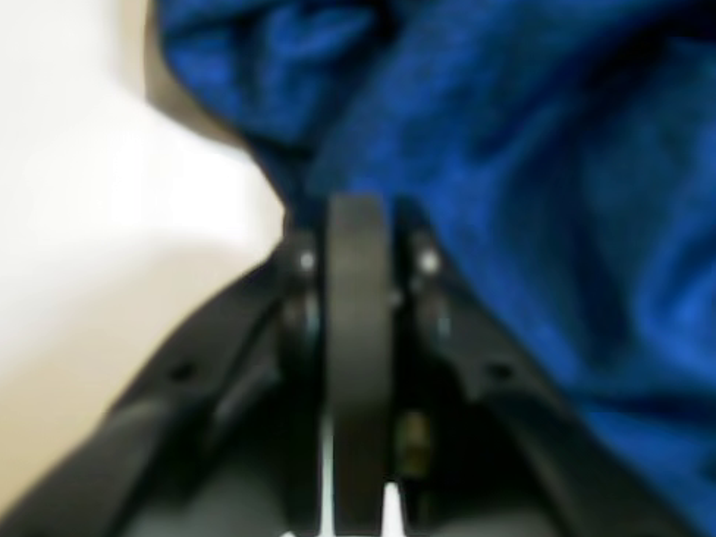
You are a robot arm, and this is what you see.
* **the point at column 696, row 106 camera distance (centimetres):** 13.0
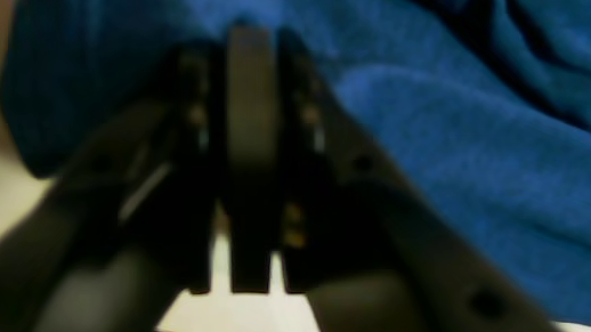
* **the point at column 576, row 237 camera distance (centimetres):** 18.1
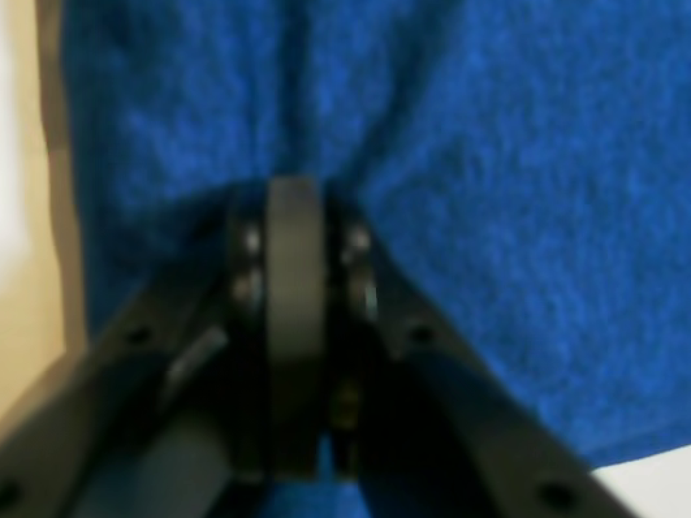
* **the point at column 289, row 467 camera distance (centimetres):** 10.3
